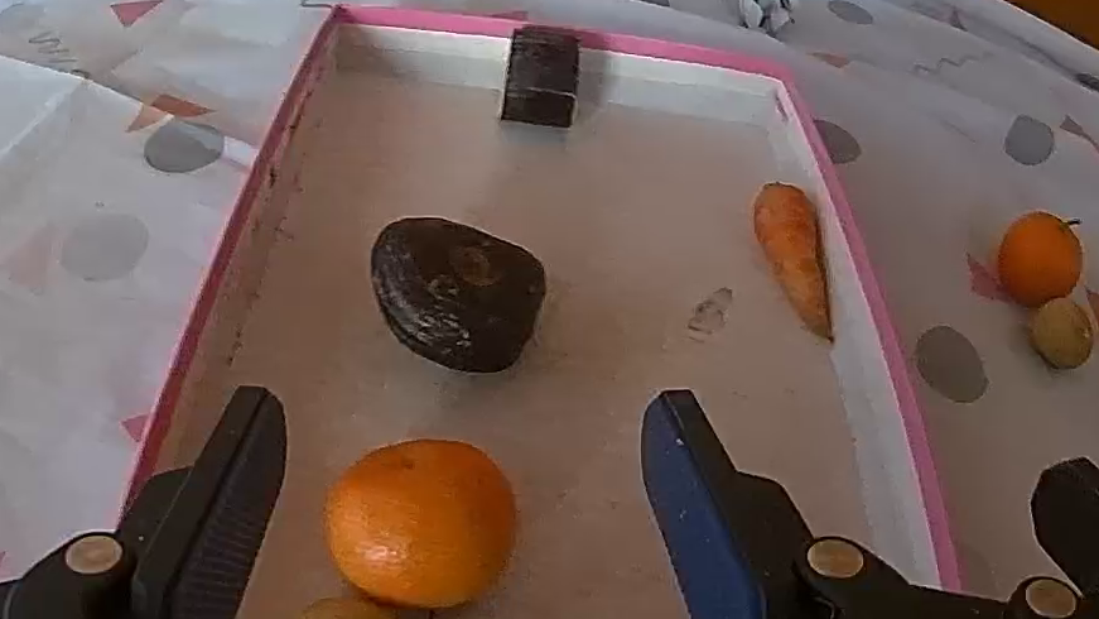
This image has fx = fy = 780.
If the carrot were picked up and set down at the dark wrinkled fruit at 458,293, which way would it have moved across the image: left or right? left
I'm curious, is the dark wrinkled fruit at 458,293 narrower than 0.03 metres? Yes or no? no
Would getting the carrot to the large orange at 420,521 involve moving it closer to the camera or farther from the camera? closer
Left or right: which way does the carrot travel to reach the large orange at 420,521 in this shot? left
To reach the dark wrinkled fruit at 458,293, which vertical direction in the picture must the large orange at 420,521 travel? up
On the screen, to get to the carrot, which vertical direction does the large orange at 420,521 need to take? up
